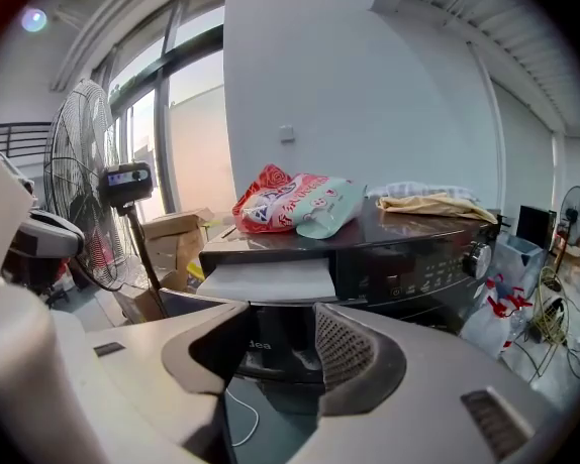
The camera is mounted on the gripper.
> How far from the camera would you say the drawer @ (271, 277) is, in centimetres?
19.5 centimetres
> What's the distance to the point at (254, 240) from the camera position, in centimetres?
25.0 centimetres
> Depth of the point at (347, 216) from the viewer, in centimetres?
22.0 centimetres
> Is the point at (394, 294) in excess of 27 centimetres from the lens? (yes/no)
No
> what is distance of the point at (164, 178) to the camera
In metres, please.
1.286 metres
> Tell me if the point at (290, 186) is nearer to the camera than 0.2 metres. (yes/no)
No
